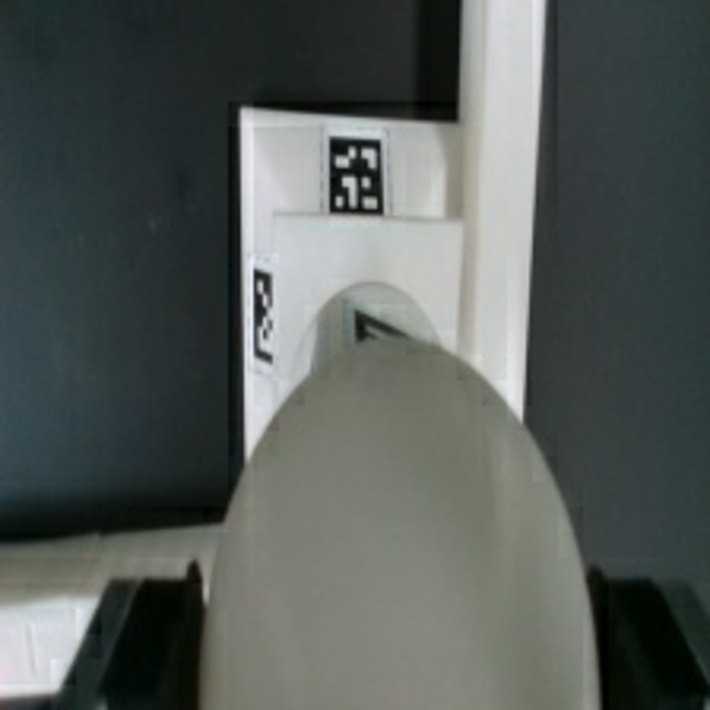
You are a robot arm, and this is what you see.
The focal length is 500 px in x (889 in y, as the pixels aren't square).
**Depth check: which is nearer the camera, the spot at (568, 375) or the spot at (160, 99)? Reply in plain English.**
The spot at (160, 99) is in front.

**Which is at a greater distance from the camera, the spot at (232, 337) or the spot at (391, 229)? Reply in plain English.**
Probably the spot at (232, 337).

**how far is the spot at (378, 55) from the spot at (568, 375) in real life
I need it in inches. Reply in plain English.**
Estimated: 4.6 inches.

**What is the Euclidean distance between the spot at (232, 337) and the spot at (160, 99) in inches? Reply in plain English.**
~2.3 inches

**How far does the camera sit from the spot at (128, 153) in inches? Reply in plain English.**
Somewhere near 7.6 inches.

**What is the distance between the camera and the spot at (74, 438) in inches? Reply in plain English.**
The depth is 8.2 inches.

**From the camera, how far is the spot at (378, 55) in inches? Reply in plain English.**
I'd estimate 7.8 inches.

